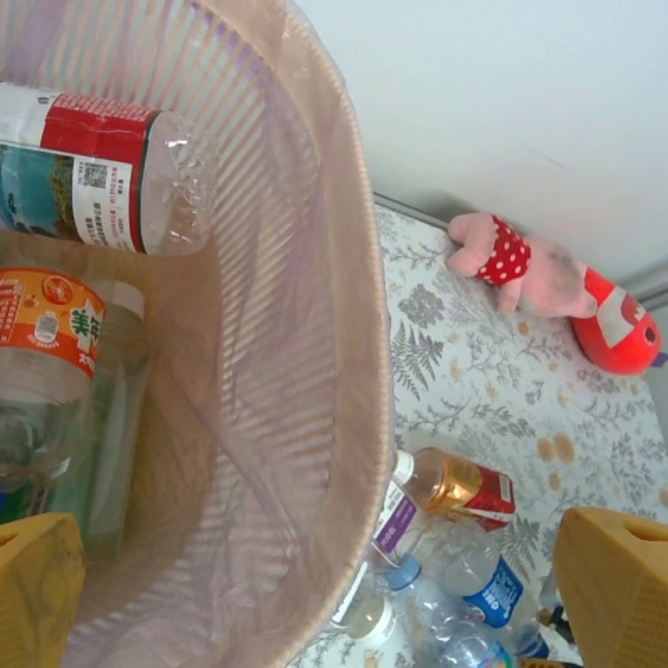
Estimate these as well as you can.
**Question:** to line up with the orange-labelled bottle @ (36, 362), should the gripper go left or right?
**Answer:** Left

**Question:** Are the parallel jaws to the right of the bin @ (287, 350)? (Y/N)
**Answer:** Y

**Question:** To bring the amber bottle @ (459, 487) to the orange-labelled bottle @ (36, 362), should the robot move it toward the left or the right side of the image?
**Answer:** Left

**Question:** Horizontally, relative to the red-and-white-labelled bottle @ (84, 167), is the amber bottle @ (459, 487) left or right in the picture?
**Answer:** Right

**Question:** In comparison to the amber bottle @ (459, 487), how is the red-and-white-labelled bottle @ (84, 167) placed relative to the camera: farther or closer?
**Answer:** Closer

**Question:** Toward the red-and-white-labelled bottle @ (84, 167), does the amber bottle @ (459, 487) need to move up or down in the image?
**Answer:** Up

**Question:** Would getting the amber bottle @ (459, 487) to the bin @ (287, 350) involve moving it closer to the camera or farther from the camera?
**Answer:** Closer

